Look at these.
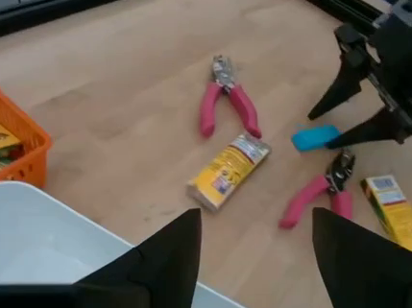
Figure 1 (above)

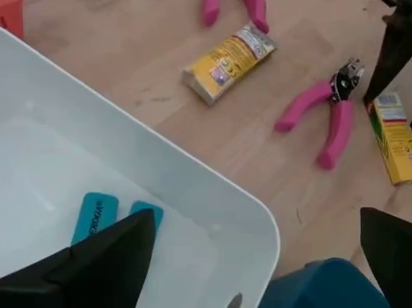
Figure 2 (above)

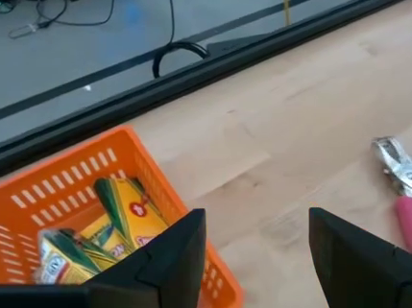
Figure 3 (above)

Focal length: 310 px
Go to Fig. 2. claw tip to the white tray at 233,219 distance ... 7.9 centimeters.
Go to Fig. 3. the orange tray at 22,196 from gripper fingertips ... 18.6 centimeters.
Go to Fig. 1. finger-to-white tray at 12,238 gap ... 19.9 centimeters.
